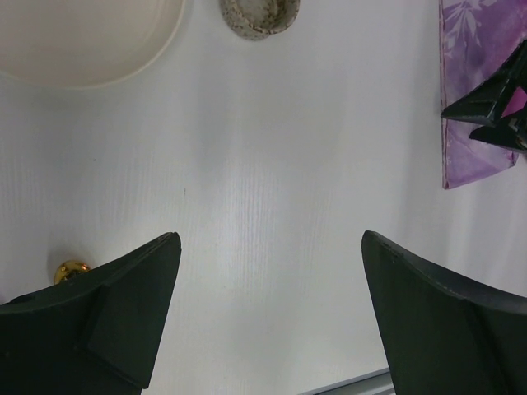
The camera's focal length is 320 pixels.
Where's the speckled cream cup relative to the claw, left or right? Tell me briefly.
The speckled cream cup? left.
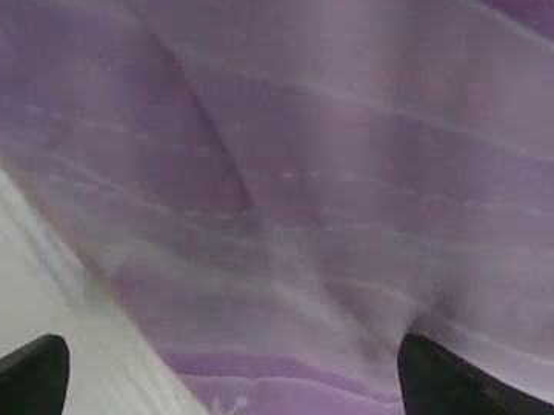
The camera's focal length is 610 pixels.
Where's the purple ELSA placemat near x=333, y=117 relative to the claw, left or right? Tell me briefly.
The purple ELSA placemat? right.
